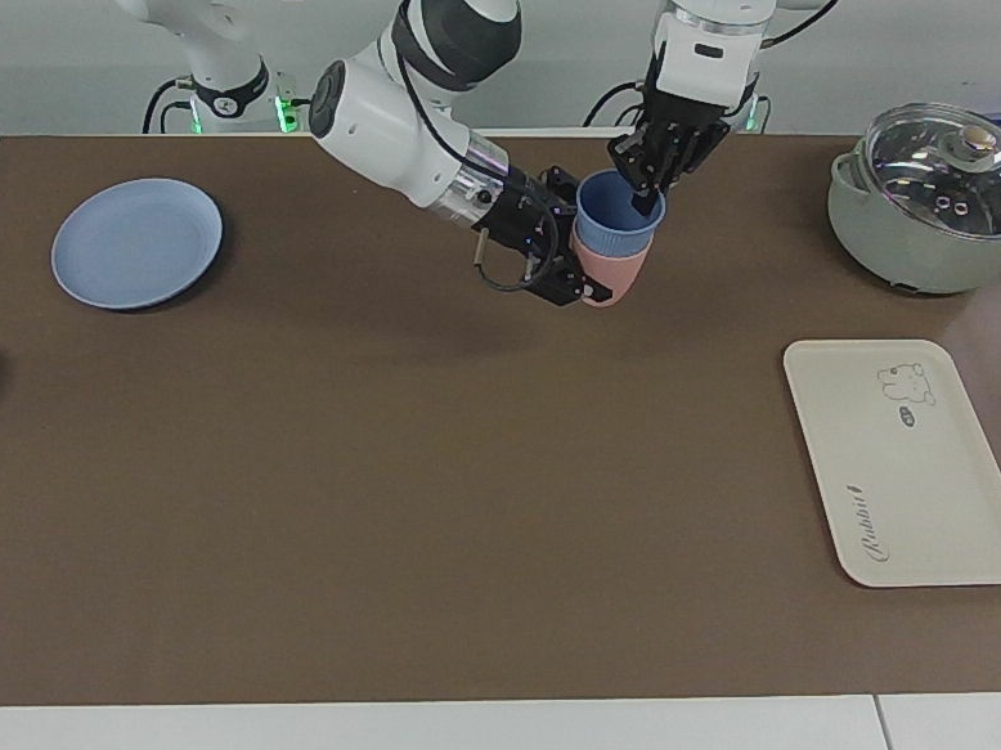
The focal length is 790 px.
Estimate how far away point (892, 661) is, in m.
0.808
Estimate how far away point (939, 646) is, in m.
0.819
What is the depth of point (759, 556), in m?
0.870
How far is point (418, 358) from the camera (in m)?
1.012
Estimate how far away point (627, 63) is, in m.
1.931
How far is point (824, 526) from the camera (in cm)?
88.4
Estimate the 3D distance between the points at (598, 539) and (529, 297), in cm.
33.6
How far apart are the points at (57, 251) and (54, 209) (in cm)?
9.9
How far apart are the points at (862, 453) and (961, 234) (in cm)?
29.8
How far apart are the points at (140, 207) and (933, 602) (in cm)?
111.3
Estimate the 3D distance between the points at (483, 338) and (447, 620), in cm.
34.9
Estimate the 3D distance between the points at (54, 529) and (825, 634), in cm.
83.9
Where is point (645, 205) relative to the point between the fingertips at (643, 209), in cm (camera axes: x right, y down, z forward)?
-0.3, -0.2, -2.0
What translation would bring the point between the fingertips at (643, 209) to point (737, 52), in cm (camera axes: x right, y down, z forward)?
3.1, -9.9, -19.7
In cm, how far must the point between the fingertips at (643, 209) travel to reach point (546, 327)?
29.1
